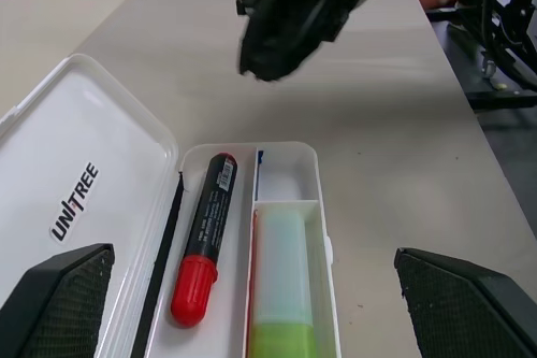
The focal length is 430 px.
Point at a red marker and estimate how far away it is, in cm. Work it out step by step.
Position in the image: (203, 234)
Endpoints: (189, 237), (221, 244)
Size in pixels = sqrt((221 - 189)^2 + (244 - 237)^2) = 33 px
True size: about 1.7 cm
Depth = focal length * true size / size in pixels = 430 * 1.7 / 33 = 22.2 cm
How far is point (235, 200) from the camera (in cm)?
26.6
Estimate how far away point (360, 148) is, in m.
0.294
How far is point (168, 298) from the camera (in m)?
0.217
